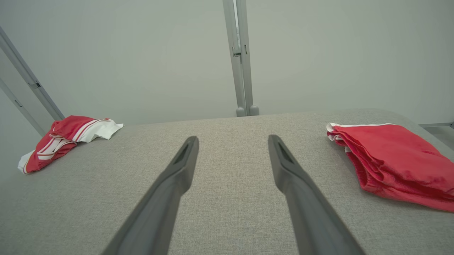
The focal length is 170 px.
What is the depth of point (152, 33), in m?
0.64
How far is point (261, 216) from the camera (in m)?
0.24
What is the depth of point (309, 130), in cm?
38.0
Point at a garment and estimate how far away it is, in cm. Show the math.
Position in the image: (65, 138)
Endpoints: (59, 120), (71, 148)
Size in pixels = √((71 − 59)² + (148 − 120)²) = 30 px
Physical size ≈ 8.0 cm
Distance = focal length × physical size ÷ size in pixels = 170 × 8.0 ÷ 30 = 45.3 cm
